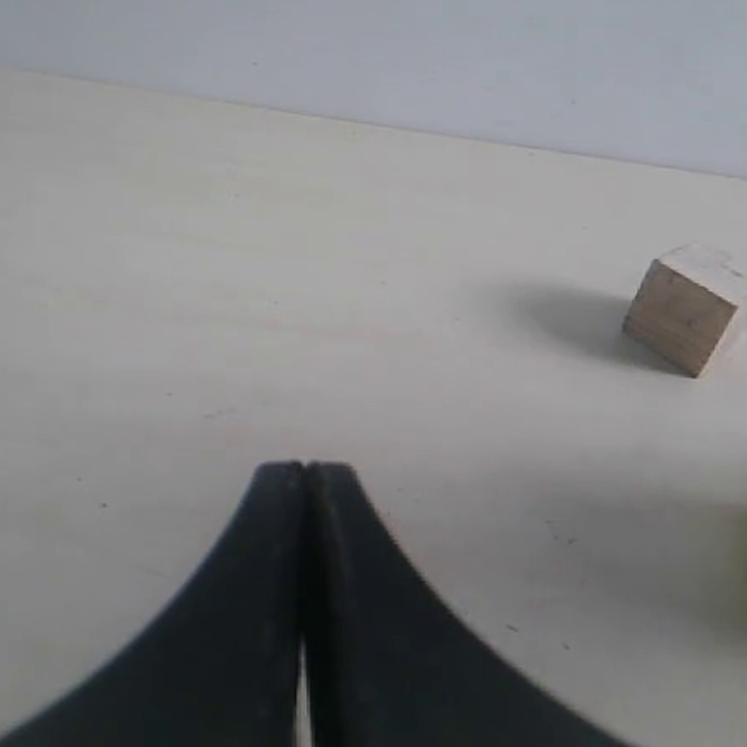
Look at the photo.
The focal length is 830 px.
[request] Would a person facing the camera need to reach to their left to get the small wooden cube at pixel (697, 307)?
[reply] yes
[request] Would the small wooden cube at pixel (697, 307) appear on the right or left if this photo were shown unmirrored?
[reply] right
